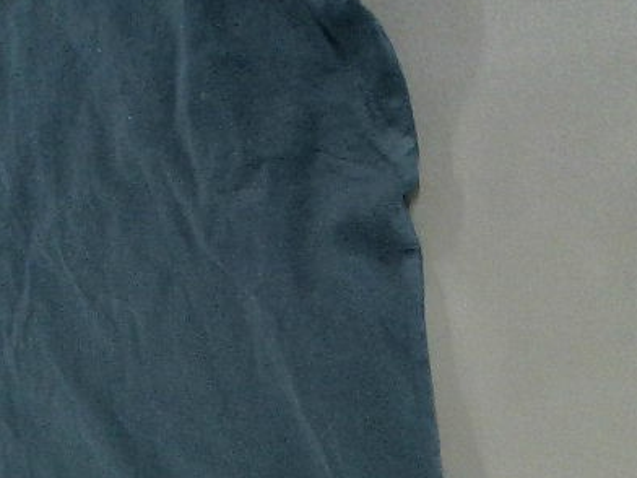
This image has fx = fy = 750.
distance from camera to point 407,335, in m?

0.249 meters

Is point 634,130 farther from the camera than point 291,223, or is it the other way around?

point 291,223

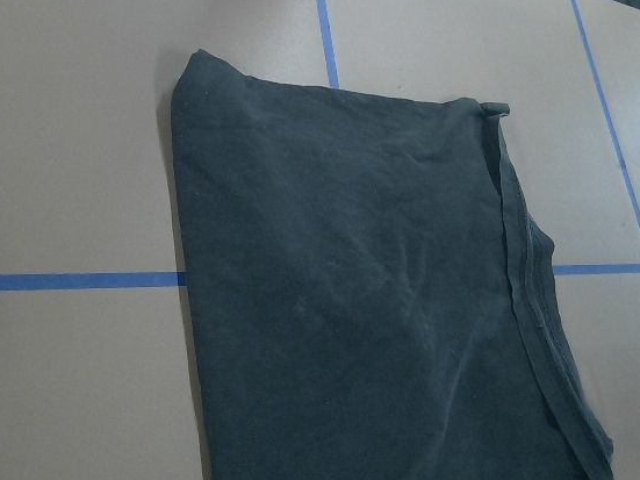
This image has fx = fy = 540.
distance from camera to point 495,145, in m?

0.543 meters

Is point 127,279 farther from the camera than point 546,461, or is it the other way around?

point 546,461

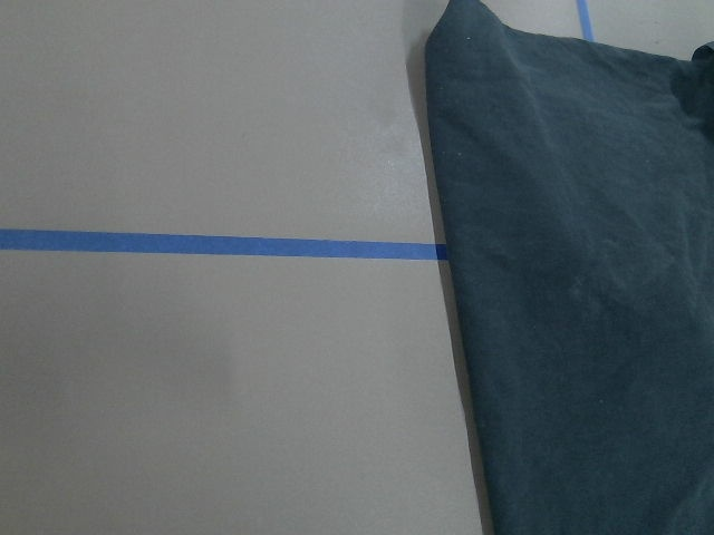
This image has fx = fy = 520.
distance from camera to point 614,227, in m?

0.336 meters

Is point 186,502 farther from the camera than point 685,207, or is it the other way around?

point 685,207

